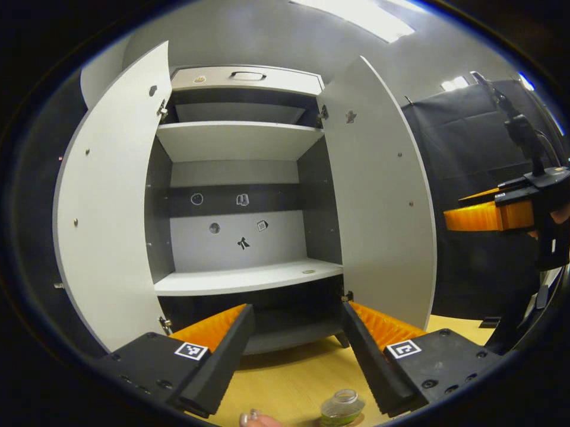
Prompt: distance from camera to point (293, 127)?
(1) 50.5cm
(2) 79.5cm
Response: (1)

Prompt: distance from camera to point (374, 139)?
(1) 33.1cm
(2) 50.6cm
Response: (1)

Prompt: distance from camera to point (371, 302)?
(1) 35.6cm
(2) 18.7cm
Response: (1)

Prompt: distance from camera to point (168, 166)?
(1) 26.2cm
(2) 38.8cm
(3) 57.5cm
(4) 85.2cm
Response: (3)

